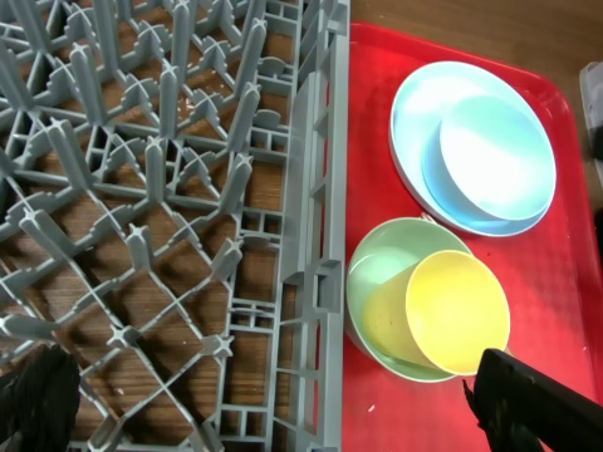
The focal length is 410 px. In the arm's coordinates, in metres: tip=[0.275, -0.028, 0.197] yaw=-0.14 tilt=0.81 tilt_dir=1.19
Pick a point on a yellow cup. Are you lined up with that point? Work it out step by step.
Yellow cup: at (436, 315)
Where the gripper would land if lowered vertically: (202, 364)
Error right in the picture ≈ 0.169 m
Error up in the picture ≈ 0.037 m
Picture right, in the arm's axes = (cos(yaw), sin(yaw)) = (cos(-0.14), sin(-0.14)) = (0.990, -0.140)
Picture up, in the arm's axes = (-sin(yaw), cos(yaw)) = (0.140, 0.990)
Move = error right · picture right + error up · picture up = 0.169 · (0.990, -0.140) + 0.037 · (0.140, 0.990) = (0.172, 0.013) m
Target = tip + move = (0.275, -0.028) + (0.172, 0.013) = (0.447, -0.015) m
Length of the move = √(0.172² + 0.013²) = 0.172 m
Lined up (within 0.02 m)? 0.172 ≥ 0.02, so no
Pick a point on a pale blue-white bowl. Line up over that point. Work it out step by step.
Pale blue-white bowl: at (486, 162)
Where the gripper would land if lowered vertically: (202, 364)
Error right in the picture ≈ 0.267 m
Error up in the picture ≈ 0.193 m
Picture right, in the arm's axes = (cos(yaw), sin(yaw)) = (cos(-0.14), sin(-0.14)) = (0.990, -0.140)
Picture up, in the arm's axes = (-sin(yaw), cos(yaw)) = (0.140, 0.990)
Move = error right · picture right + error up · picture up = 0.267 · (0.990, -0.140) + 0.193 · (0.140, 0.990) = (0.291, 0.154) m
Target = tip + move = (0.275, -0.028) + (0.291, 0.154) = (0.566, 0.126) m
Length of the move = √(0.291² + 0.154²) = 0.329 m
Already lined up (within 0.02 m)? 0.329 ≥ 0.02, so no
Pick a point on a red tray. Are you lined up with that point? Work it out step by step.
Red tray: at (543, 261)
Where the gripper would land if lowered vertically: (202, 364)
Error right in the picture ≈ 0.322 m
Error up in the picture ≈ 0.097 m
Picture right, in the arm's axes = (cos(yaw), sin(yaw)) = (cos(-0.14), sin(-0.14)) = (0.990, -0.140)
Picture up, in the arm's axes = (-sin(yaw), cos(yaw)) = (0.140, 0.990)
Move = error right · picture right + error up · picture up = 0.322 · (0.990, -0.140) + 0.097 · (0.140, 0.990) = (0.332, 0.051) m
Target = tip + move = (0.275, -0.028) + (0.332, 0.051) = (0.607, 0.023) m
Length of the move = √(0.332² + 0.051²) = 0.336 m
Lined up (within 0.02 m)? 0.336 ≥ 0.02, so no
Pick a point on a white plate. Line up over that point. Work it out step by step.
White plate: at (445, 82)
Where the gripper would land if lowered vertically: (202, 364)
Error right in the picture ≈ 0.226 m
Error up in the picture ≈ 0.275 m
Picture right, in the arm's axes = (cos(yaw), sin(yaw)) = (cos(-0.14), sin(-0.14)) = (0.990, -0.140)
Picture up, in the arm's axes = (-sin(yaw), cos(yaw)) = (0.140, 0.990)
Move = error right · picture right + error up · picture up = 0.226 · (0.990, -0.140) + 0.275 · (0.140, 0.990) = (0.262, 0.241) m
Target = tip + move = (0.275, -0.028) + (0.262, 0.241) = (0.537, 0.213) m
Length of the move = √(0.262² + 0.241²) = 0.356 m
Already lined up (within 0.02 m)? 0.356 ≥ 0.02, so no
